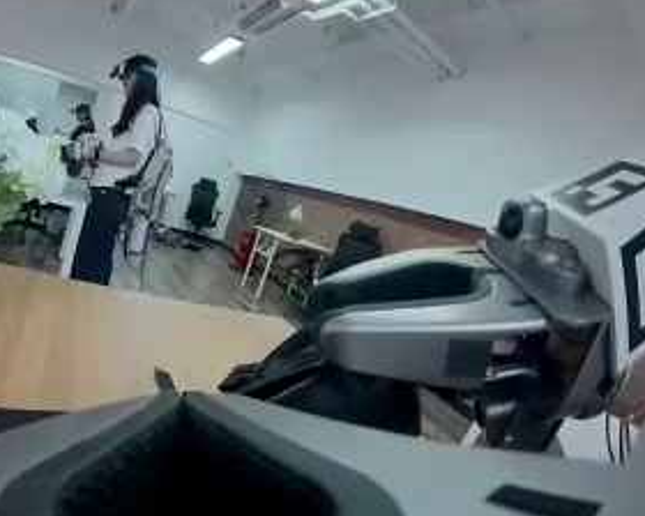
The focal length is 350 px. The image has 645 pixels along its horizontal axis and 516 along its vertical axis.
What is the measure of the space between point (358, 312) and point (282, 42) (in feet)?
16.086

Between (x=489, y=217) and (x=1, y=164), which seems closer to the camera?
(x=1, y=164)

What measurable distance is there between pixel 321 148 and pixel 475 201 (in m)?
2.085

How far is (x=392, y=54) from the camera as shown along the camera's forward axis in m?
3.767

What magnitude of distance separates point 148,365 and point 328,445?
446 millimetres

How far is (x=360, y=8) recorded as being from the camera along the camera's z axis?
2.582 m

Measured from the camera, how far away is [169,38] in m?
4.585

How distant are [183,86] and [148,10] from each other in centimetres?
135.2

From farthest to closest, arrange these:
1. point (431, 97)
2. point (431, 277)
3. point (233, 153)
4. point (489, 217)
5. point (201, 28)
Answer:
point (233, 153) > point (201, 28) > point (431, 97) > point (489, 217) > point (431, 277)

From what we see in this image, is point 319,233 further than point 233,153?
No

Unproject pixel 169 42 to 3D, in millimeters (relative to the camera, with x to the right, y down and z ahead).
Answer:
(-2212, -3528, 4606)

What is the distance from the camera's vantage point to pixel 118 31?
4074 mm

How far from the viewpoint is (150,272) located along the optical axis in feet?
10.603

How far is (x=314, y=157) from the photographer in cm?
452.3

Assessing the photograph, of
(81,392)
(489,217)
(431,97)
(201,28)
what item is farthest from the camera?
(201,28)

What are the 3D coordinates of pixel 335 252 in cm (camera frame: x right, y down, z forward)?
(13.7, -6.1, 387.1)

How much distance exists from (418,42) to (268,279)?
9.878 ft

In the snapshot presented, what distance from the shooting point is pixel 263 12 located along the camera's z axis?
295.5cm

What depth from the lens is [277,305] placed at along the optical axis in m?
3.811

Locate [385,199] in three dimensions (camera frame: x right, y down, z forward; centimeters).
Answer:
(66.0, -59.1, 374.6)

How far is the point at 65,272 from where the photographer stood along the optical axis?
61.54 inches

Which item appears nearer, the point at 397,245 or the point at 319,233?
the point at 397,245

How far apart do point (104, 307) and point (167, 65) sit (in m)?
5.633
